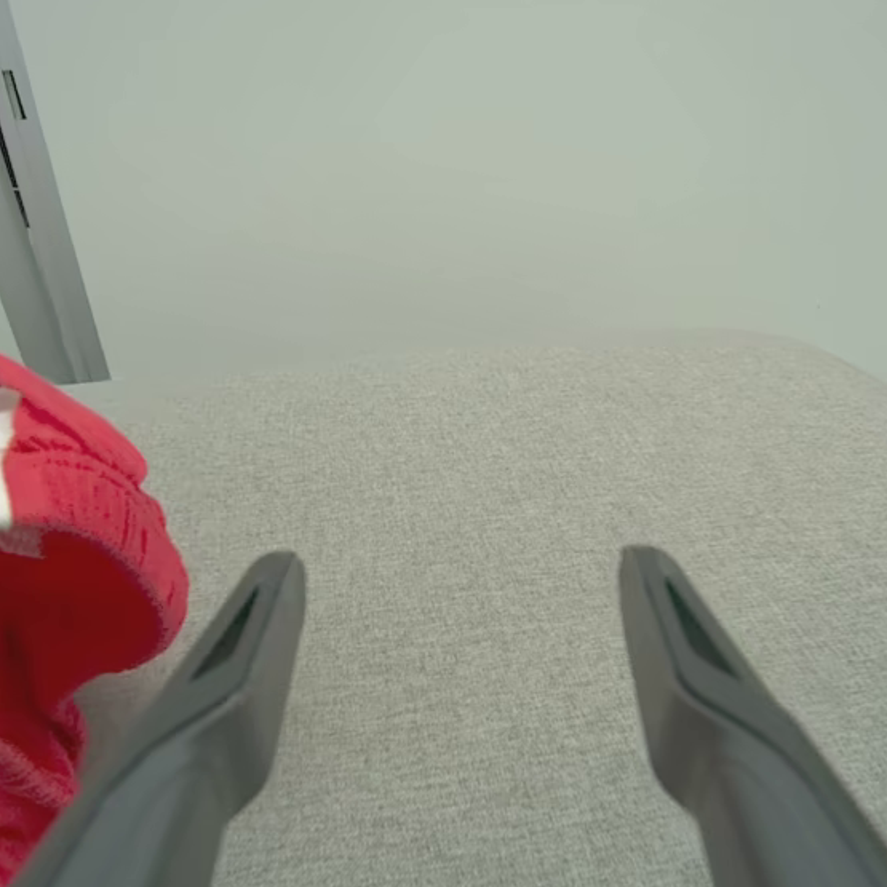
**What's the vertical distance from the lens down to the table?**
18.3 centimetres

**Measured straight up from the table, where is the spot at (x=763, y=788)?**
12.2 centimetres

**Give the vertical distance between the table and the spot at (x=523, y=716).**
0.0 centimetres

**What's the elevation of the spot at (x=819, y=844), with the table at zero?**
12.3 centimetres

